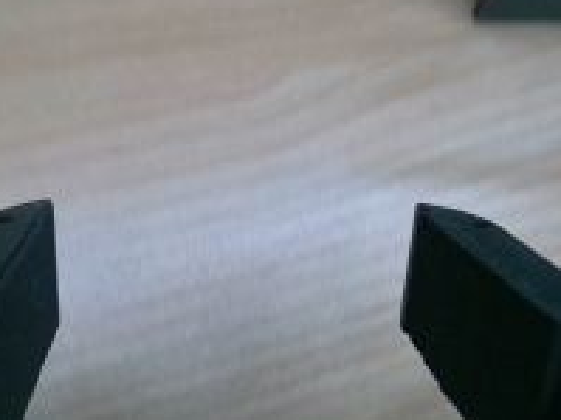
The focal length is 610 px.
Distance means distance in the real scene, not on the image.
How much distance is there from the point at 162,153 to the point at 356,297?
0.058 metres

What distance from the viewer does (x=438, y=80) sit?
180 millimetres

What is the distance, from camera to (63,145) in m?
0.147

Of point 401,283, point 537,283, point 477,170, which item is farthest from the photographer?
point 477,170

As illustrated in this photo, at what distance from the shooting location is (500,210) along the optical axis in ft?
0.535

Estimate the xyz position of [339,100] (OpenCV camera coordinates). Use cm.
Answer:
(1.5, -3.0, 17.0)

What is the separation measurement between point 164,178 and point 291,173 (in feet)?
0.105

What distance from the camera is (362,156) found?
0.534ft

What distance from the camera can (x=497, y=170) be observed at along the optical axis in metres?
0.169

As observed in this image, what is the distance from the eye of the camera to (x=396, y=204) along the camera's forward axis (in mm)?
158

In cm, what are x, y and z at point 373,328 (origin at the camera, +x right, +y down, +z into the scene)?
(2.0, 2.6, 14.1)

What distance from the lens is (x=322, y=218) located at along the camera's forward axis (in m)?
0.152

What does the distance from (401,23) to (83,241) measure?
114 mm

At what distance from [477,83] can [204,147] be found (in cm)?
8.1

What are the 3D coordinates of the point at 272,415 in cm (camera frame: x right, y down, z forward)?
(-0.2, 4.2, 12.7)

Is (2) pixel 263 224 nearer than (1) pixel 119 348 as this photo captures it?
No

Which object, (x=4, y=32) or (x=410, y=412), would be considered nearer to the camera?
(x=410, y=412)

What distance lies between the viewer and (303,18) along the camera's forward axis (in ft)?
0.598

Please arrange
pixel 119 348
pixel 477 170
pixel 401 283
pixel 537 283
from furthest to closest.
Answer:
pixel 477 170
pixel 401 283
pixel 119 348
pixel 537 283

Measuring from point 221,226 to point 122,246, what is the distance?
2.4 cm

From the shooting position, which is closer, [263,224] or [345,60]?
[263,224]

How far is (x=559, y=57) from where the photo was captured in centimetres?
19.3

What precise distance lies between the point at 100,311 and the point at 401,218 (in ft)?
0.249
